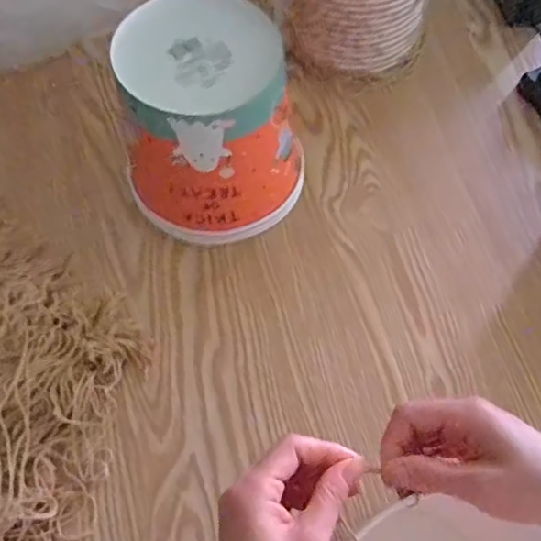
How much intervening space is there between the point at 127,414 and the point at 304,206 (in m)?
0.252

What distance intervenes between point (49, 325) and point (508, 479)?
1.208 feet

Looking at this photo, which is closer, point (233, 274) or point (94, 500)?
point (94, 500)

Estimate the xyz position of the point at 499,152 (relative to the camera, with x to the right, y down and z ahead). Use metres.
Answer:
(0.238, -0.122, 0.616)

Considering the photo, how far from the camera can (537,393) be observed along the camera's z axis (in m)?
0.488

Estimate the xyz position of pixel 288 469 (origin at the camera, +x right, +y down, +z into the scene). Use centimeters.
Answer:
(1.0, 10.8, 31.6)

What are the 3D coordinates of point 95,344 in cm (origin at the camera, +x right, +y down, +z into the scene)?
(-14.1, 6.1, 49.7)

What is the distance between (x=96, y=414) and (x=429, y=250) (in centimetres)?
33.0

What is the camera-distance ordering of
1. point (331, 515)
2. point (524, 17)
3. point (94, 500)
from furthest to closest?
point (524, 17) → point (94, 500) → point (331, 515)

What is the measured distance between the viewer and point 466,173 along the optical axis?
603mm

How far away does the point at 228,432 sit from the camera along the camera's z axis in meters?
0.483

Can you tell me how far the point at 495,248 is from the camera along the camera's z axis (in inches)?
22.16

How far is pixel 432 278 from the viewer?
548mm

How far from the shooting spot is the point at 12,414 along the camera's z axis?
0.458 m

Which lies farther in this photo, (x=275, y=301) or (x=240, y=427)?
(x=275, y=301)

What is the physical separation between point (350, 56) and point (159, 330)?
349 mm

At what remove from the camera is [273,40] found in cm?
49.3

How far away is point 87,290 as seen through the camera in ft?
1.765

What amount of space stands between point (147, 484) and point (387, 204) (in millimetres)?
339

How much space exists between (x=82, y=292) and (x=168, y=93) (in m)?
0.188

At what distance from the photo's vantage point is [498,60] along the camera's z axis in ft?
2.217

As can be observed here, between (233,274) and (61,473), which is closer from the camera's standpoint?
(61,473)

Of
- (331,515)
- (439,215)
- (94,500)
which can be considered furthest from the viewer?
(439,215)
